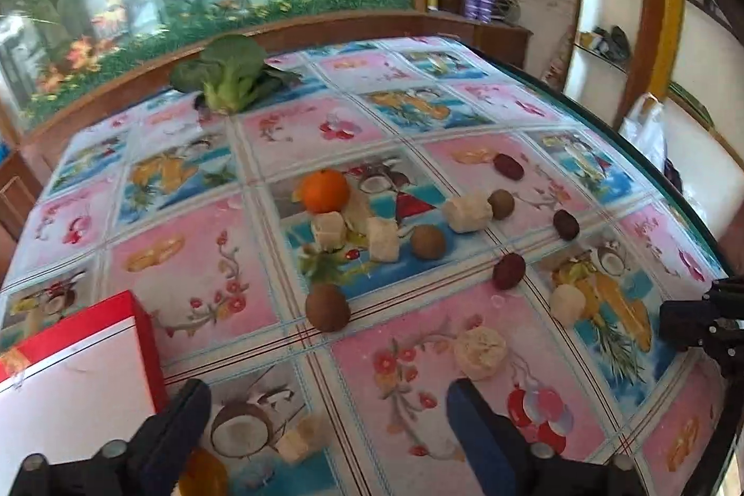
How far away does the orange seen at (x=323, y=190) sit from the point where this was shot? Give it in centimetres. Around 20.5 centimetres.
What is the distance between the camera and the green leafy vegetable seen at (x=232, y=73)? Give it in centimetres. Around 30.6 centimetres.
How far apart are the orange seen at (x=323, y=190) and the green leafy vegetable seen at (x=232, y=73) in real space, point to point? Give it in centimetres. Around 24.5 centimetres.
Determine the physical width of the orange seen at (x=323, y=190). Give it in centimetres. Around 3.3 centimetres.
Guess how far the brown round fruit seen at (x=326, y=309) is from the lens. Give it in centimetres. Around 16.4 centimetres.
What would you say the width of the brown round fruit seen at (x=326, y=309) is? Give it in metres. Around 0.023 metres.
